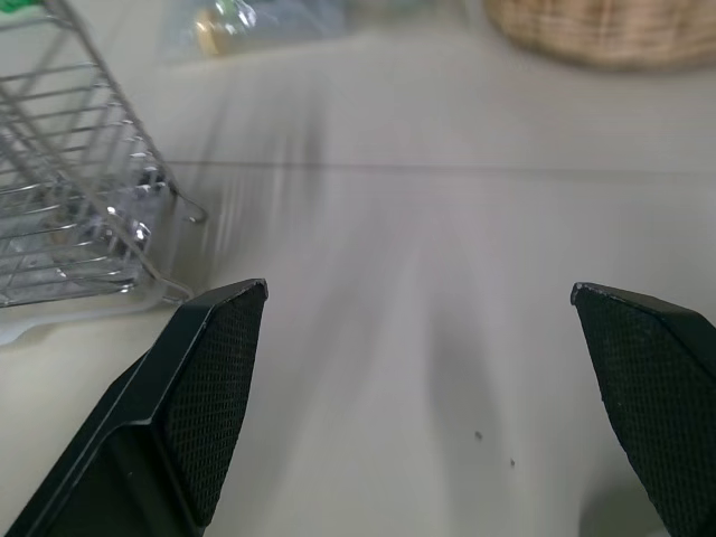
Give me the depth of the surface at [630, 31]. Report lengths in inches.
10.3
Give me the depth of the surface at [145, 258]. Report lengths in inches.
8.0
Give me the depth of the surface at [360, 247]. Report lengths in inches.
9.0
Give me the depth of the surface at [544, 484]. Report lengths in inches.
6.0
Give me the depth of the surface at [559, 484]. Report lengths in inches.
6.0
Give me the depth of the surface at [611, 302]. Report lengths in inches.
3.4
